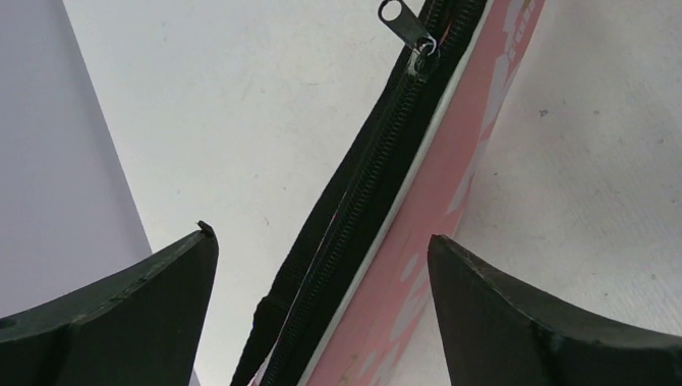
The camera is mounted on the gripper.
the black zipper located at (x=354, y=219) camera distance: 5.4in
farther from camera (point (x=304, y=149) vs point (x=184, y=56)): Point (x=184, y=56)
distance between the black zipper located at (x=354, y=219) and point (x=640, y=69): 9.4in
range to point (x=239, y=41): 17.7in
point (x=619, y=222) z distance from camera: 11.1in
dist point (x=563, y=250) to point (x=304, y=149): 9.2in
